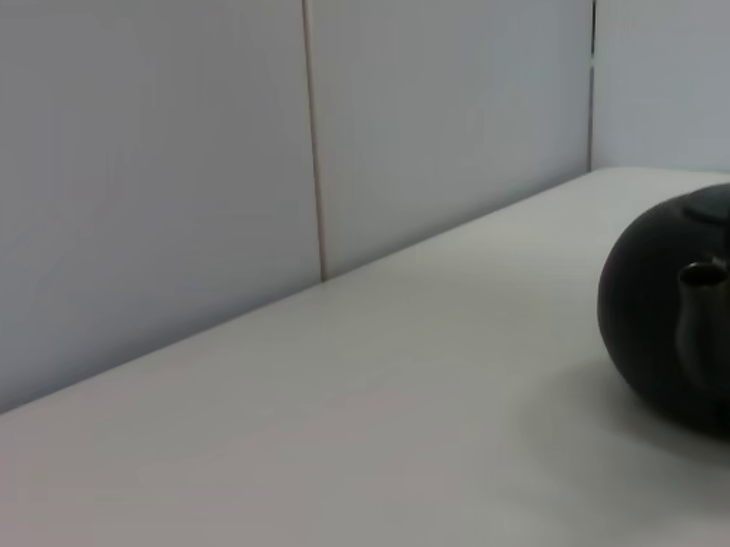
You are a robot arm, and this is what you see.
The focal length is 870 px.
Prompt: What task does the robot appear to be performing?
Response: Possibly approaching a rounded vessel

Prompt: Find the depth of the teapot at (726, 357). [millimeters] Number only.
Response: 284

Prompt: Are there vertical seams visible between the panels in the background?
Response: Yes, vertical seams are visible between the panels.

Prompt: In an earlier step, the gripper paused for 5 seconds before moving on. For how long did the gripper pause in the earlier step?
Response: 5 seconds

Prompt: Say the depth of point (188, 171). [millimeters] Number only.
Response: 470

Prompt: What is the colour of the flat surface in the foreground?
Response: White or off-white

